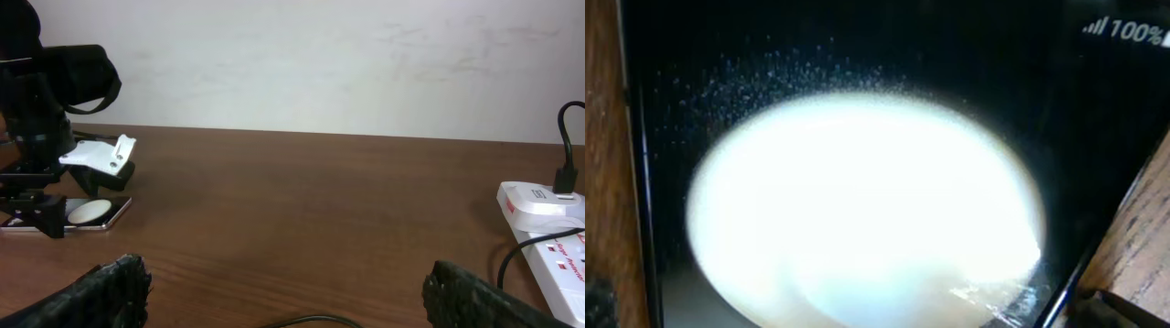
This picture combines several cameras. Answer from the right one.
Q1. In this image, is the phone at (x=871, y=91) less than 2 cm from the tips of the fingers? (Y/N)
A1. N

